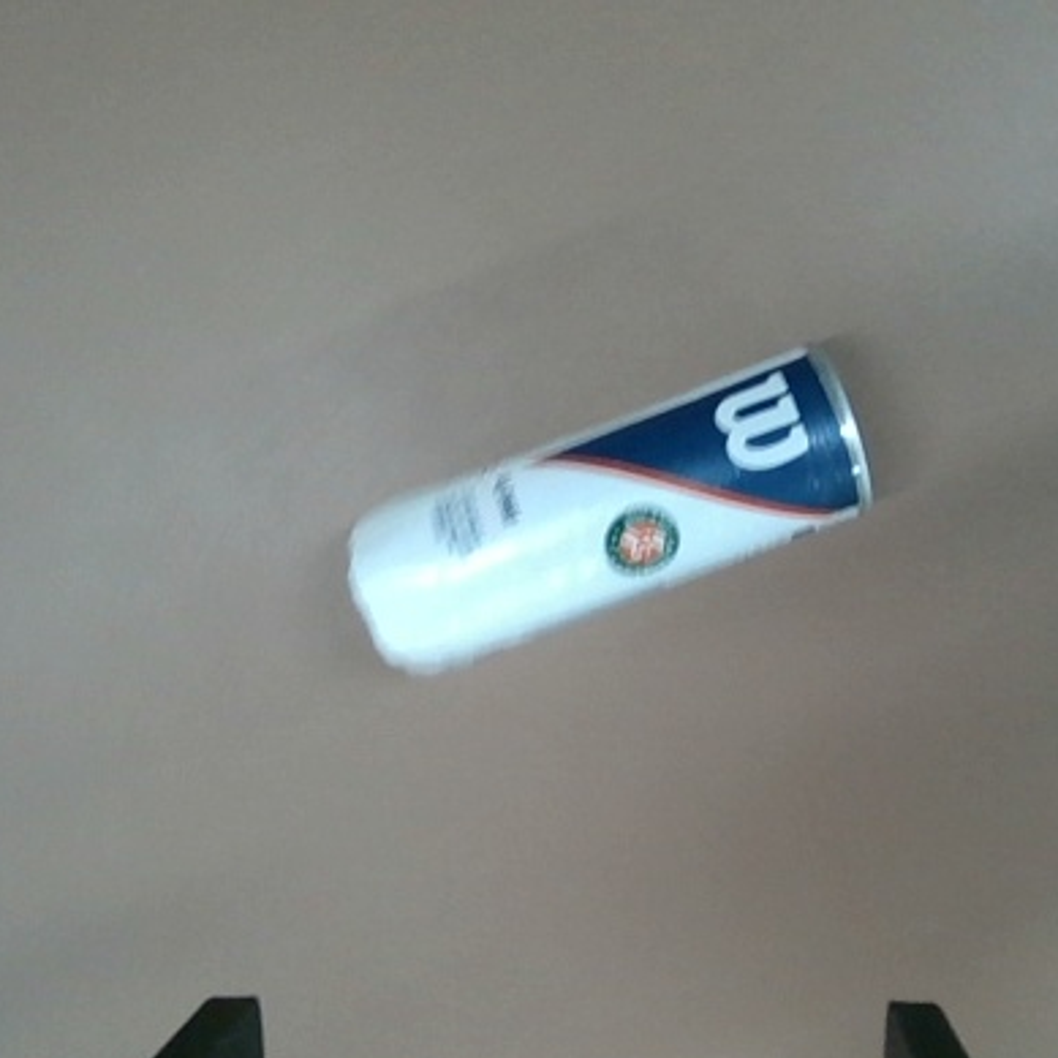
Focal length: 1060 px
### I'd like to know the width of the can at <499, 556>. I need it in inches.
2.7 inches

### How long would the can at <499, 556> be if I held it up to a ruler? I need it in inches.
8.2 inches

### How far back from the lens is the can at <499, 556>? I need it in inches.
16.5 inches

